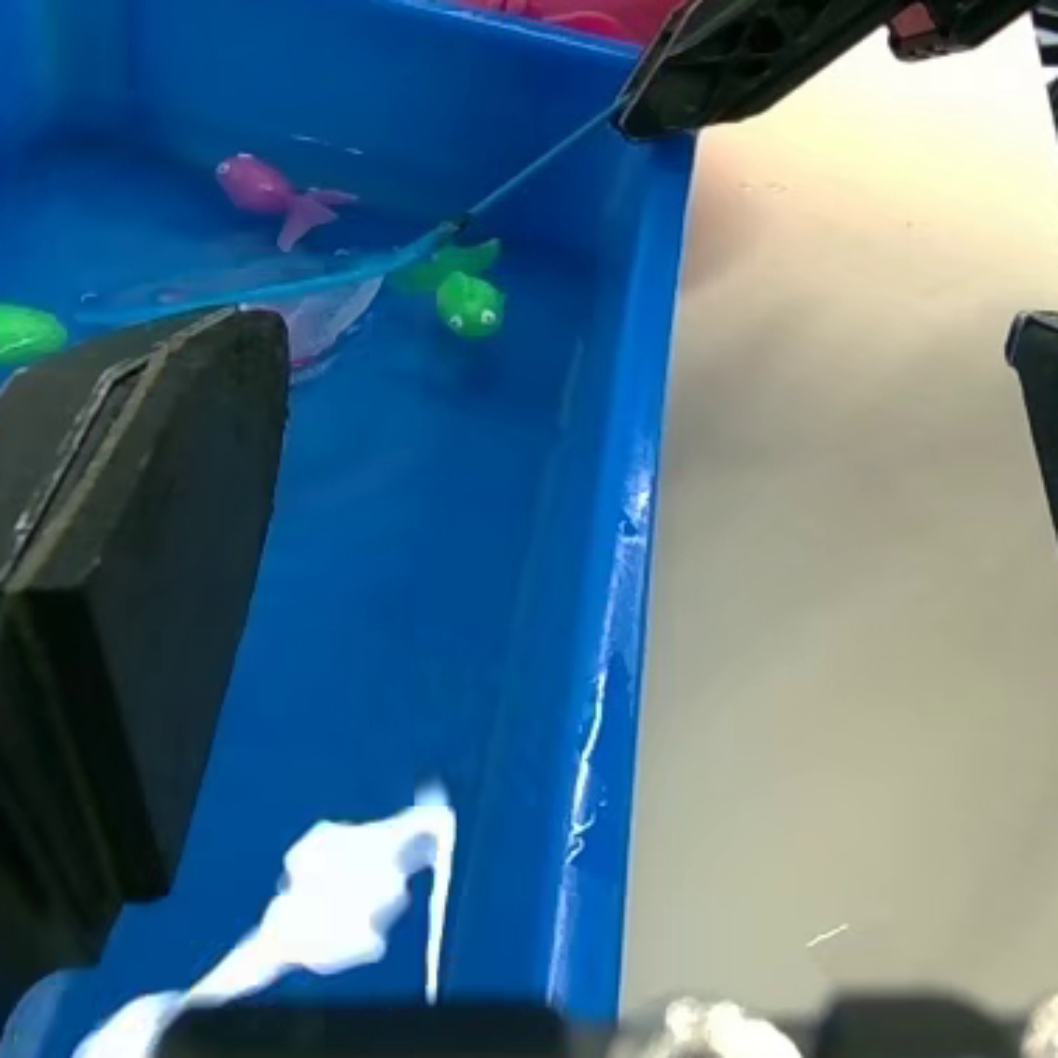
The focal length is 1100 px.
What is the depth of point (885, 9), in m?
0.256
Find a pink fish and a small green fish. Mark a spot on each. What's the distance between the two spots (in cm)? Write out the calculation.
Pink fish: pixel (253, 180), depth: about 31.1 cm
Small green fish: pixel (471, 306), depth: about 28.9 cm
Offset in the image plane: about 7.5 cm
Depth offset = 31.1 - 28.9 = 2.2 cm
Total distance = sqrt(offset in the image plane^2 + depth offset^2) = sqrt(7.5^2 + 2.2^2) = 7.8 cm
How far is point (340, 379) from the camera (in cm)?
27.6
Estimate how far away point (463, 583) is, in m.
0.238
